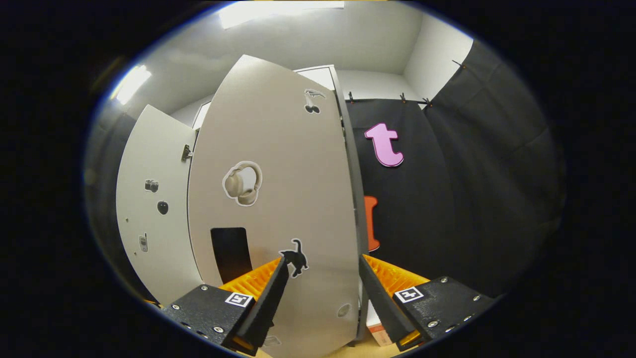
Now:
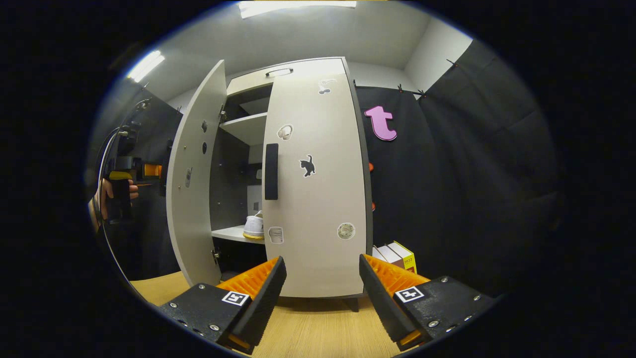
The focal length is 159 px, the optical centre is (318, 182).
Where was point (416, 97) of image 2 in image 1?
[421, 107]
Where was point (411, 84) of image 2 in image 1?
[413, 91]
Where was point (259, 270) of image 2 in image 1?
on the gripper
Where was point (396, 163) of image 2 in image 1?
[403, 193]
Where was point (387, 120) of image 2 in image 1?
[392, 140]
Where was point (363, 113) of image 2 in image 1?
[361, 135]
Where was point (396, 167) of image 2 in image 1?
[404, 198]
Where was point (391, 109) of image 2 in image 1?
[395, 125]
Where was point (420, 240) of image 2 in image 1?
[429, 274]
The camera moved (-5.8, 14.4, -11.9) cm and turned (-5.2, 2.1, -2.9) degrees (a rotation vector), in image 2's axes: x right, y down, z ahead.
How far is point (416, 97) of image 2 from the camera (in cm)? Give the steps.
Same point in image 1: (421, 107)
Lens distortion: too large to triangulate
Depth ≈ 97.3 cm
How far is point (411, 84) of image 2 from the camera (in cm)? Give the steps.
Same point in image 1: (413, 91)
Lens distortion: too large to triangulate
Depth ≈ 146.9 cm
